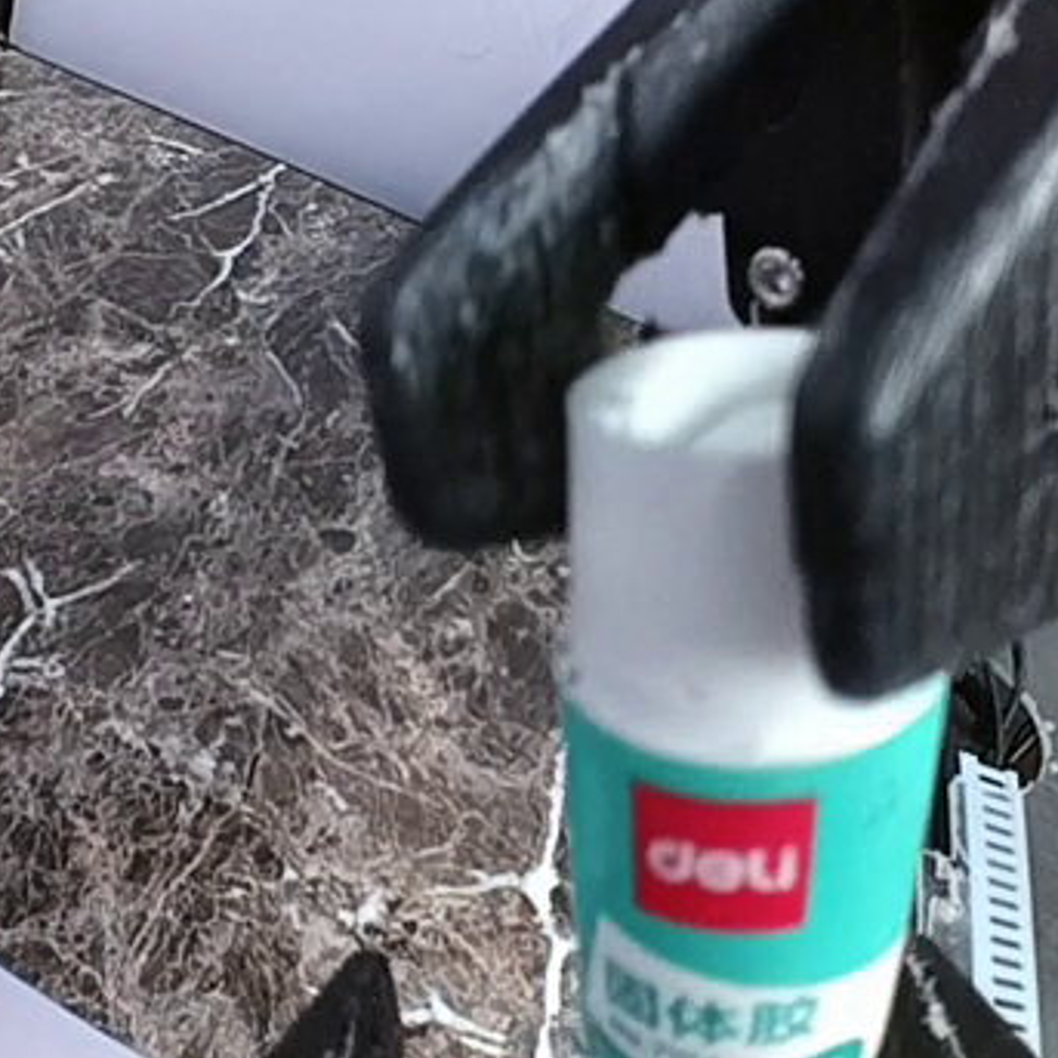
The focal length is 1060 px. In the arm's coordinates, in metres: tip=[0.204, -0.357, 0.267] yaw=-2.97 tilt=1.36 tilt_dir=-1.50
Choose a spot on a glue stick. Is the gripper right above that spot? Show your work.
Glue stick: at (751, 806)
Where the gripper would land: (644, 995)
Offset right in the image ≈ -0.015 m, after correcting for the viewing angle (in raw pixels, the point is right of the landing spot)
Offset up in the image ≈ -0.011 m, after correcting for the viewing angle (in raw pixels, the point is above the landing spot)
Image right, in the arm's axes = (cos(yaw), sin(yaw)) = (cos(-2.97), sin(-2.97)) = (-0.985, -0.171)
Image up, in the arm's axes = (-sin(yaw), cos(yaw)) = (0.171, -0.985)
Move = offset right × image right + offset up × image up = -0.015 × (-0.985, -0.171) + (-0.011) × (0.171, -0.985) = (0.013, 0.013) m
New position = tip + move = (0.204, -0.357) + (0.013, 0.013) = (0.217, -0.344) m
Distance to move = √(0.013² + 0.013²) = 0.018 m
Lined up (within 0.02 m)? 0.018 < 0.02, so yes
